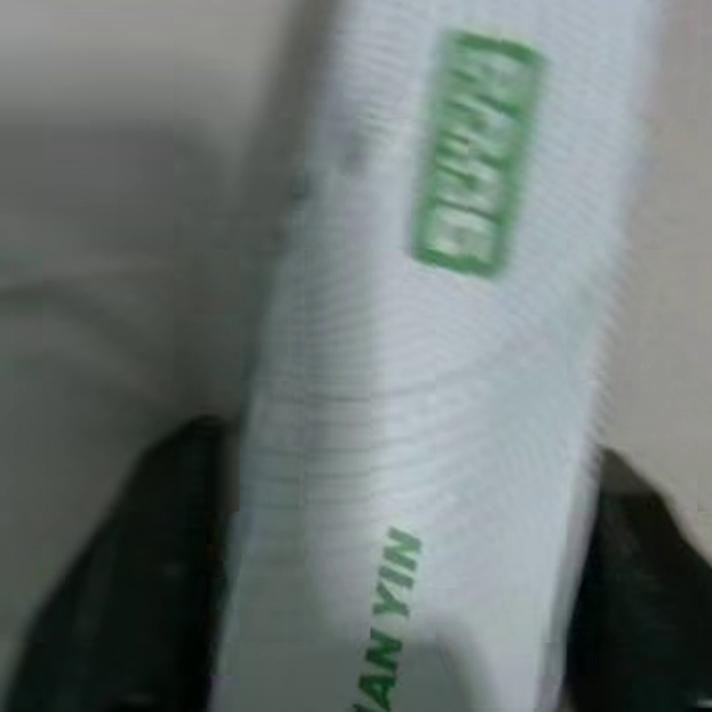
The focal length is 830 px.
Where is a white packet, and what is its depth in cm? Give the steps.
Position in the image: (412, 526)
Edges: (266, 337), (600, 385)
Size in pixels = sqrt((600 - 266)^2 + (385 - 337)^2) = 337 px
Real size: about 3.1 cm
Depth = focal length * real size / size in pixels = 830 * 3.1 / 337 = 7.6 cm
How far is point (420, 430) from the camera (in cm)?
7.2
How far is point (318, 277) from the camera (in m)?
0.07
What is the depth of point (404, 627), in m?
0.07
